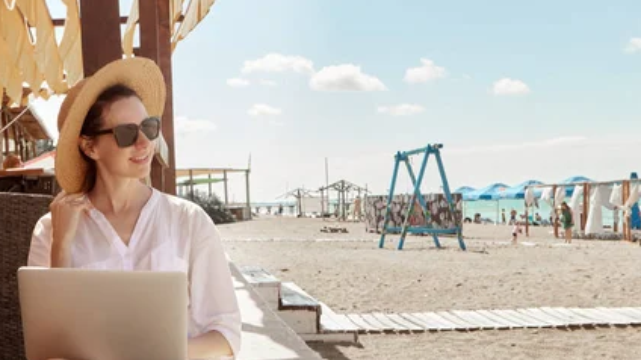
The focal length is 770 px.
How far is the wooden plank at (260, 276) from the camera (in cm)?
610.5
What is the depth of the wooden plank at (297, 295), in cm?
554.1
